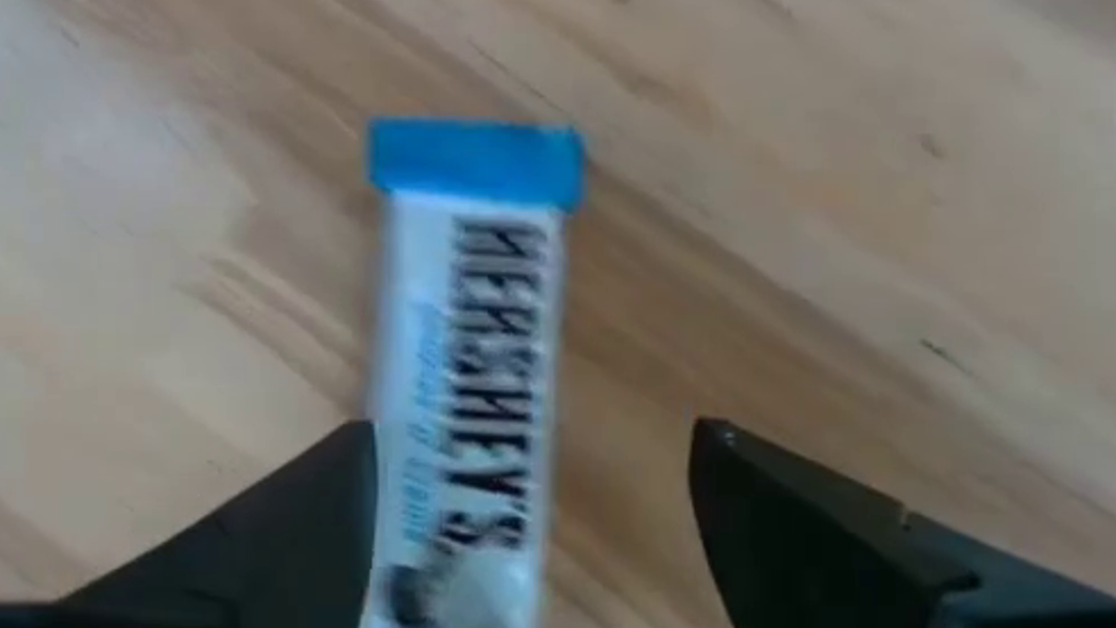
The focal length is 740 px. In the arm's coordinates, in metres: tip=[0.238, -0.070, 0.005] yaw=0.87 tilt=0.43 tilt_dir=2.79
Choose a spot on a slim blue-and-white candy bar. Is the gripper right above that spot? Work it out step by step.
Slim blue-and-white candy bar: pixel (472, 402)
Spot straight below the gripper: (549, 442)
Gap right in the picture ≈ -0.012 m
Gap up in the picture ≈ 0.007 m
Picture right, in the arm's axes = (cos(yaw), sin(yaw)) = (cos(0.87), sin(0.87)) = (0.645, 0.764)
Picture up, in the arm's axes = (-sin(yaw), cos(yaw)) = (-0.764, 0.645)
Move = gap right * picture right + gap up * picture up = -0.012 * (0.645, 0.764) + 0.007 * (-0.764, 0.645) = (-0.013, -0.005) m
New position = tip + move = (0.238, -0.070) + (-0.013, -0.005) = (0.225, -0.075) m
Distance to move = sqrt((-0.013)^2 + (-0.005)^2) = 0.014 m
Lined up (within 0.02 m)? 0.014 < 0.02, so yes
